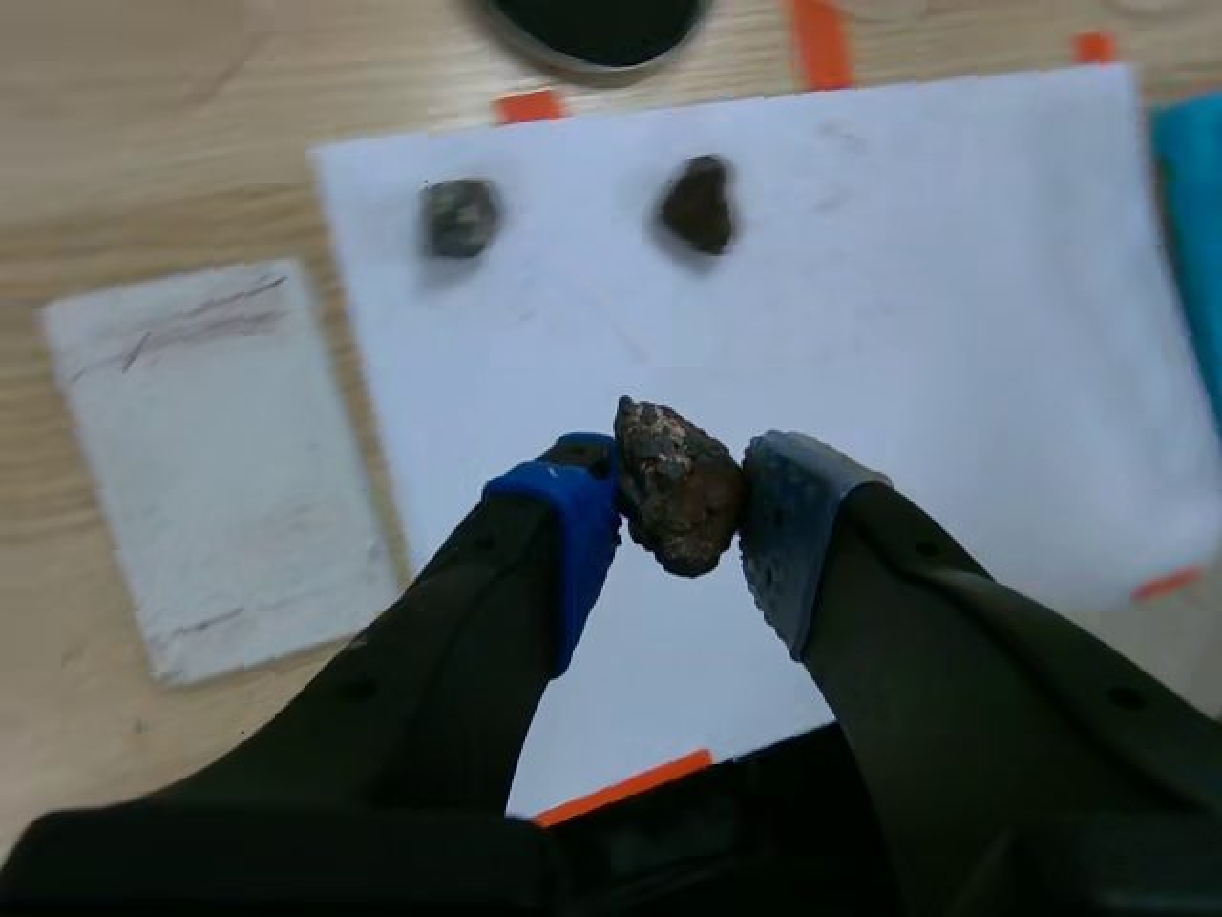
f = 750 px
- What's the minimum gripper opening that fits around the mineral at 678,488? Use millimetres. Reply in plain English.
- Side to side, the width of the mineral at 678,488 is about 22 mm.
- What's the distance from my viewpoint to the mineral at 678,488? Use millimetres. Reply in plain English.
- Along the camera's viewing axis, the mineral at 678,488 is 126 mm out.
